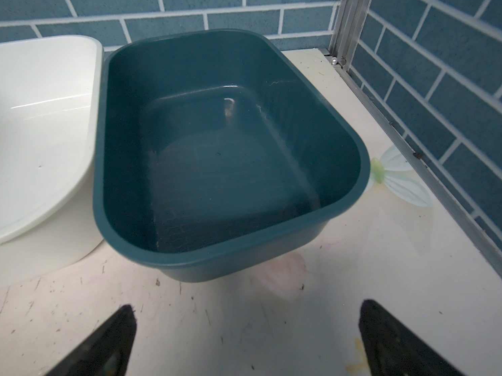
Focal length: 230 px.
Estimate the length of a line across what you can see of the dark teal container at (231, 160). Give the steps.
True span ≈ 16.7 cm
Edge pixels: (95, 173), (355, 131)
Span in pixels = √((355 - 95)² + (173 - 131)²) = 263 px
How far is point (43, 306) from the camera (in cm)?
15.0
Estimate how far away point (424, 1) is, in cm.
27.6
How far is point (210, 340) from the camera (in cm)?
14.1
